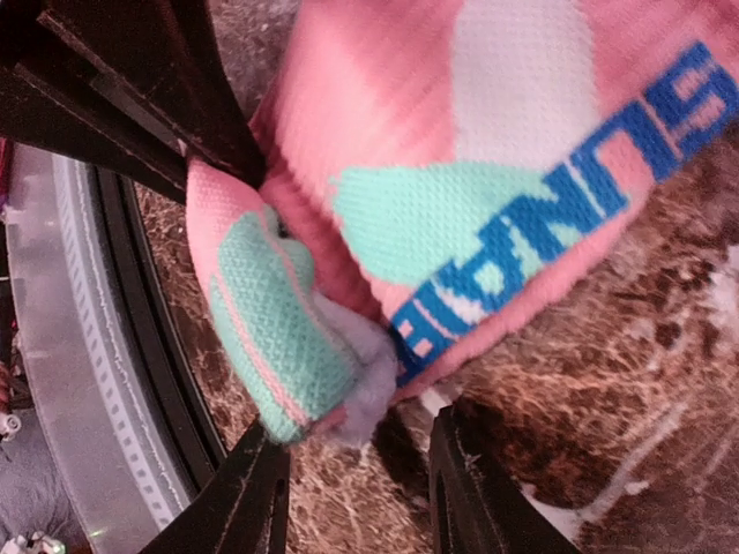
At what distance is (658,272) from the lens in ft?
0.208

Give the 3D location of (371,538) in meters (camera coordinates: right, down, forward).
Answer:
(0.004, 0.084, 0.109)

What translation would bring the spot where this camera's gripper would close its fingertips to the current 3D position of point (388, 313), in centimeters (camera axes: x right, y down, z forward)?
(0.5, -2.3, -0.1)

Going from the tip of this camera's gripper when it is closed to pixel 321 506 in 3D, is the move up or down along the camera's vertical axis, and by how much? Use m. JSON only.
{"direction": "down", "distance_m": 0.048}

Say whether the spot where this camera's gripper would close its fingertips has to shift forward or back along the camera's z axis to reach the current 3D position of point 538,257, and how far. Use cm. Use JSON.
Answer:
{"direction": "back", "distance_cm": 2.0}

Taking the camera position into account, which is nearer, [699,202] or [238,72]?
[699,202]

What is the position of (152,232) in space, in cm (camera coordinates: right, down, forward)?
(-9.3, -2.1, 16.4)

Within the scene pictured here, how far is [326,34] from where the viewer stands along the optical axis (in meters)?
0.070

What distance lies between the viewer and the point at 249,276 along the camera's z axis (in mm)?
75

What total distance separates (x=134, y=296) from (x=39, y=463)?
817 mm

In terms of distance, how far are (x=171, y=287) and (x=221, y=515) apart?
0.132 m

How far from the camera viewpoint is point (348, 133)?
0.074m

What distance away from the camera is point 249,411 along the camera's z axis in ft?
0.441

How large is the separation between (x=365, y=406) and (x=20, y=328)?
2.090 feet

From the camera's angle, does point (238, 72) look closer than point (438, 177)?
No

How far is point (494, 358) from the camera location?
8.5cm

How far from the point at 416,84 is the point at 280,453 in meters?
0.070

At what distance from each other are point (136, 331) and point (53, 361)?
0.232 m

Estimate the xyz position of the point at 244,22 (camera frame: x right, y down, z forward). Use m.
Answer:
(-0.042, -0.095, 0.122)

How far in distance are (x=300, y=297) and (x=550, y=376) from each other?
0.056 metres

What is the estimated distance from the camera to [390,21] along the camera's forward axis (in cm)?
6.3

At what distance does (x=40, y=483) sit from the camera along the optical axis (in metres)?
0.590

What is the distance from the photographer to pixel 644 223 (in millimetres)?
64

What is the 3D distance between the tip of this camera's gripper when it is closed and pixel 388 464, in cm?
3.3

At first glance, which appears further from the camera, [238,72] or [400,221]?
[238,72]
